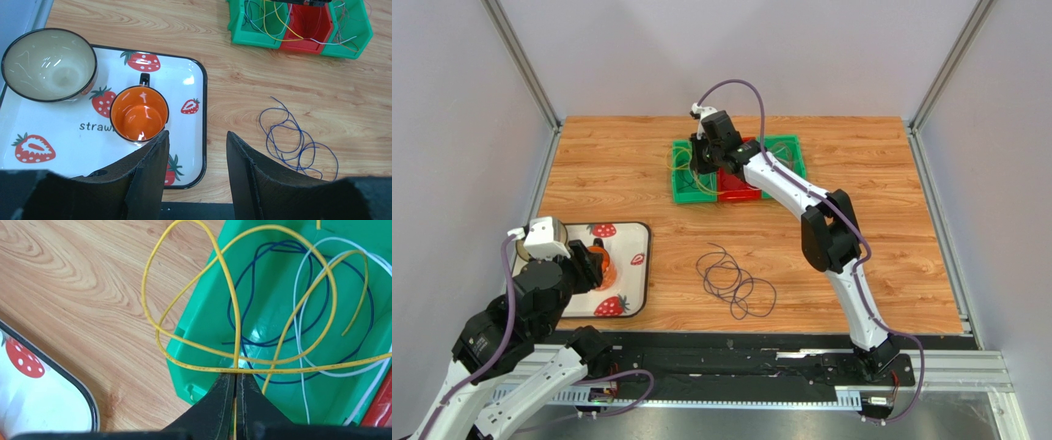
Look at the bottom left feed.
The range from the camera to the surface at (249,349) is 253 millimeters.
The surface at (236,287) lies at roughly 218 millimeters from the camera.
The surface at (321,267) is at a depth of 231 millimeters.
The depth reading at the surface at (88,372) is 328 millimeters.
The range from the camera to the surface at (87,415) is 318 millimeters.
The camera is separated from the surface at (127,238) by 316 millimeters.
